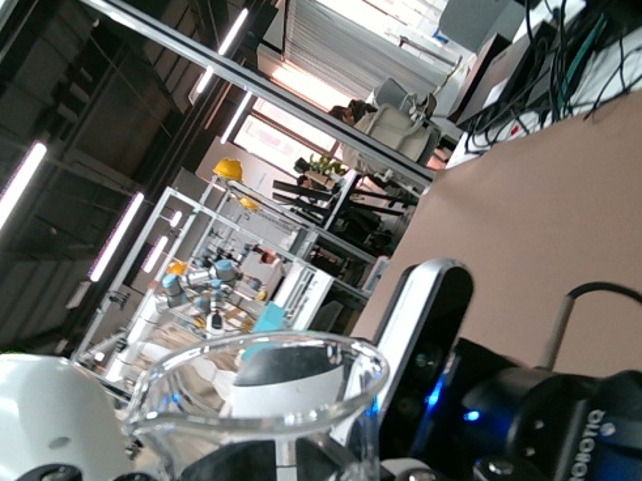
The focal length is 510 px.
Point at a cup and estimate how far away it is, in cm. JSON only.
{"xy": [258, 424], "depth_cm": 9.7}
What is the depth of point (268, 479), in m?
0.096
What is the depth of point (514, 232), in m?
0.712
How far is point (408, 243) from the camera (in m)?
1.223
